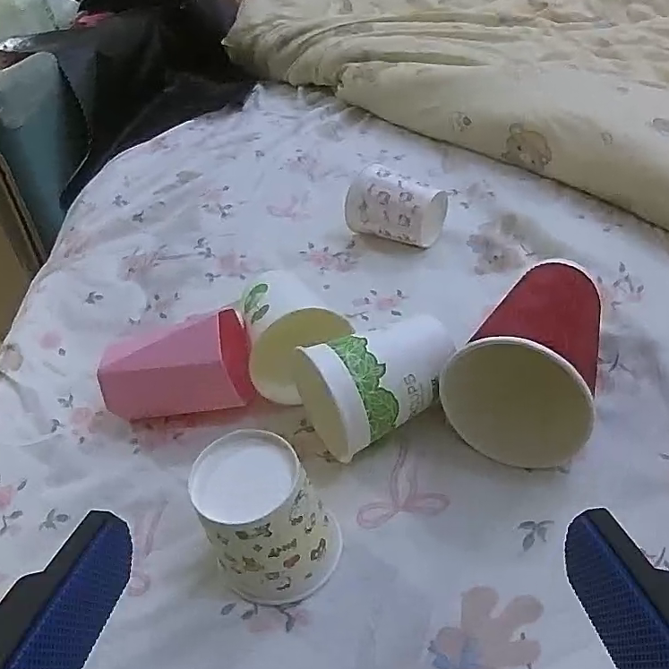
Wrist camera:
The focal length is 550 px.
Treating the image as a 2D array with row 0 at the bottom, is the green-banded white cup @ <375, 381> in a higher-numbered row than the patterned paper cup @ <265, 521>?

Yes

If a lamp at the camera lit two equally pale objects, which would get more light, the patterned paper cup @ <265, 521> or the small patterned cup @ <397, 206>?

The patterned paper cup

In a horizontally flipped print of this photo, which half, right or left, should you tell a friend to check for the red cup @ <527, 364>?

Left

Is pulling the patterned paper cup @ <265, 521> to the left in the photo a way to move it away from the green-banded white cup @ <375, 381>?

Yes

Suppose the frame gets spun around a half turn. Would the green-banded white cup @ <375, 381> then be to the right or left of the patterned paper cup @ <265, 521>?

Left

